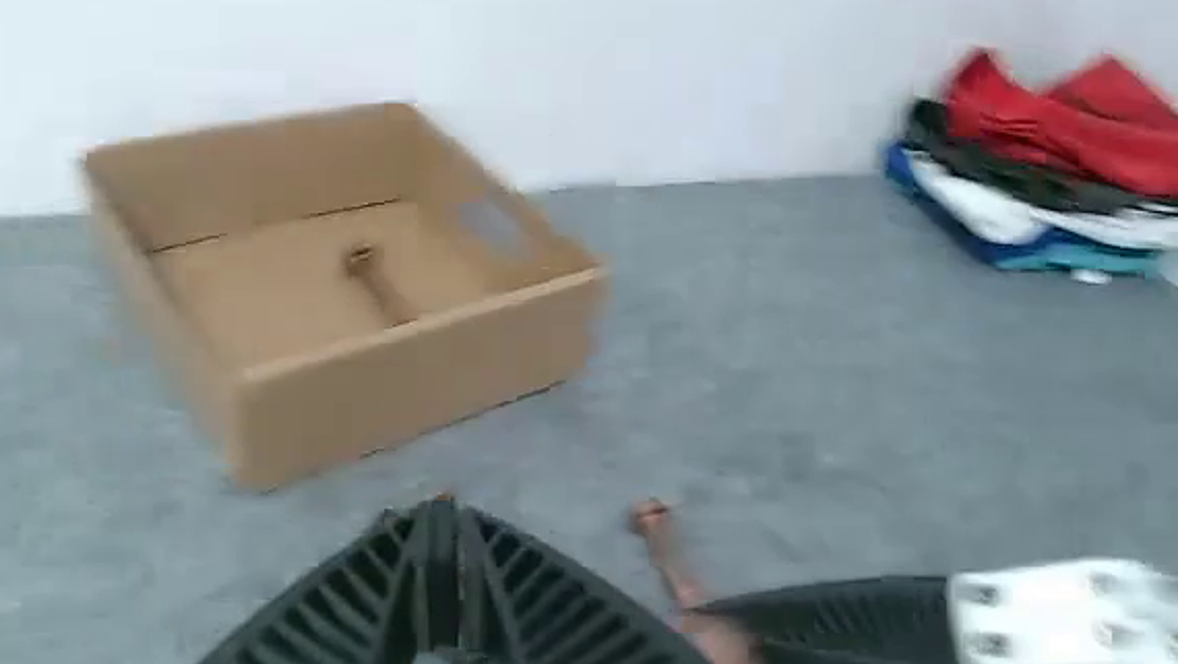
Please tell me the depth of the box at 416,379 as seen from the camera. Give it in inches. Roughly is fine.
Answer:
16 inches, roughly.
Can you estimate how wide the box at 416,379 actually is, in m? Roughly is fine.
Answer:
roughly 0.20 metres
